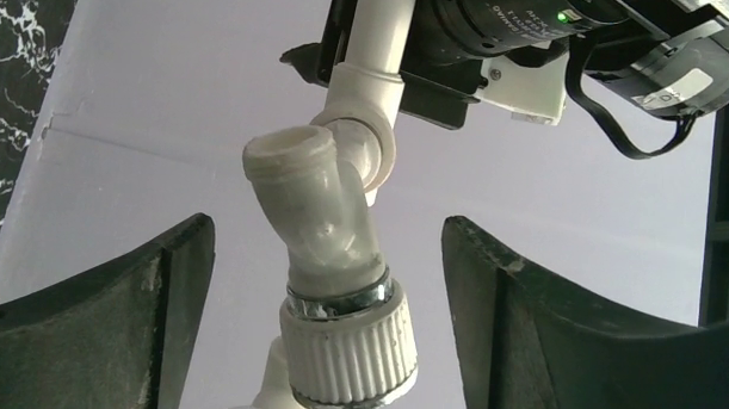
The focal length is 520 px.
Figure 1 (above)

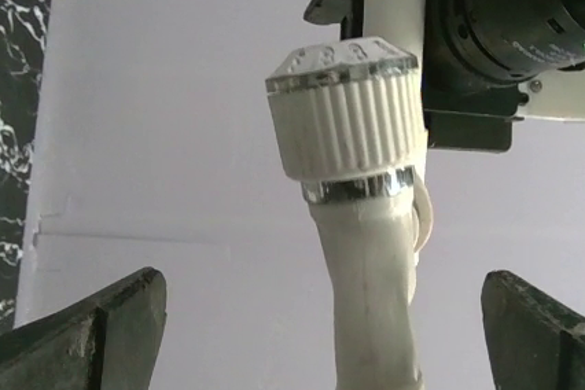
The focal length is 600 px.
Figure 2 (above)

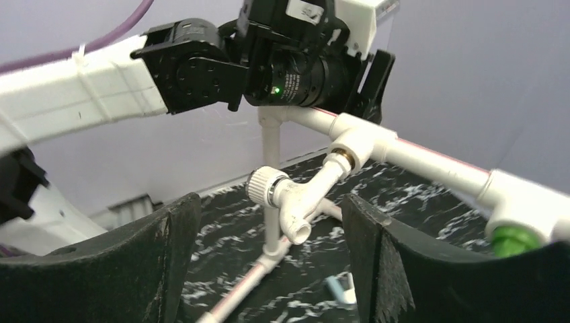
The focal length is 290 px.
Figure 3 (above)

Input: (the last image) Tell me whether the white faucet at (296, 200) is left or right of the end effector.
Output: Looks like right.
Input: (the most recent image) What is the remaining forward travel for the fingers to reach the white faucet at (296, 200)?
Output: Around 5.0 cm forward.
